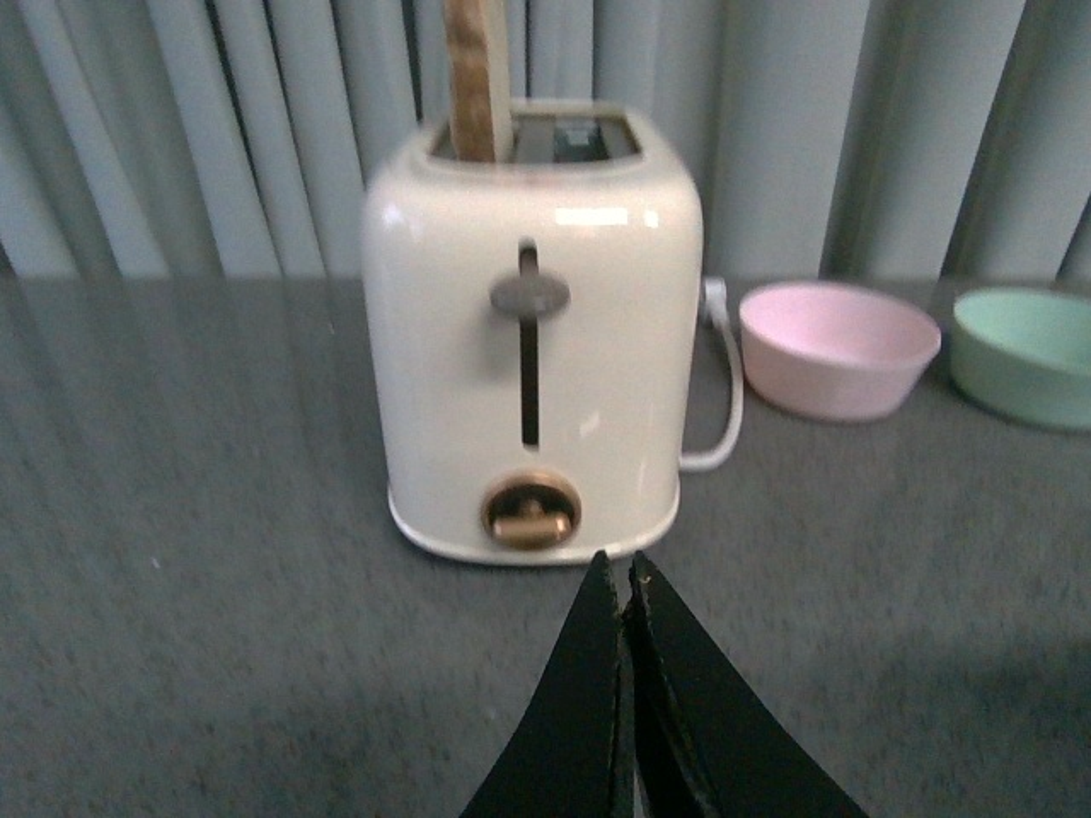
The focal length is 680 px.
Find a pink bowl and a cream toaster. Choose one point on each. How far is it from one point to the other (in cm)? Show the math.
Pink bowl: pixel (858, 345), depth ~ 46.3 cm
Cream toaster: pixel (532, 282), depth ~ 20.0 cm
Difference across the image ~ 21.8 cm
Depth difference = 46.3 - 20.0 = 26.3 cm
Straight-line distance = sqrt(difference across the image**2 + depth difference**2) = sqrt(21.8**2 + 26.3**2) = 34.2 cm
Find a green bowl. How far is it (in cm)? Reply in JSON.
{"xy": [1035, 387], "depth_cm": 38.7}
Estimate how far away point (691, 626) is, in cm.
8.0
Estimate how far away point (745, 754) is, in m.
0.063
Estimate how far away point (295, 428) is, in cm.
39.9
